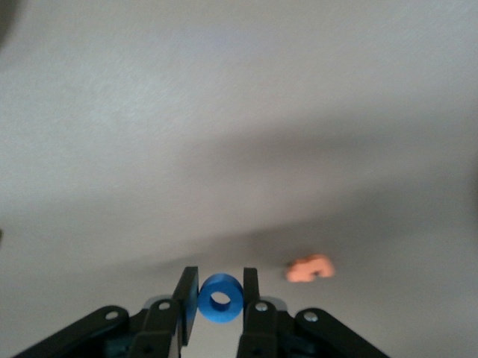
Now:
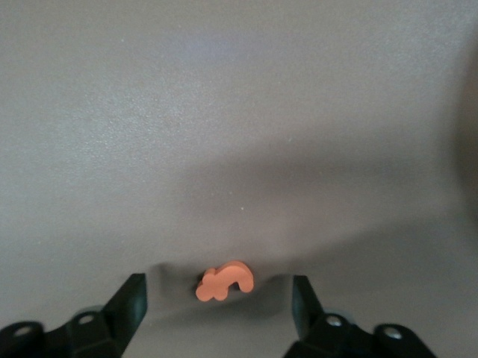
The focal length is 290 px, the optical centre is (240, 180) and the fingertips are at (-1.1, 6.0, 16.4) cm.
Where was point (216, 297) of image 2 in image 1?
[303, 281]
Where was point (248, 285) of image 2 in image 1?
[328, 273]
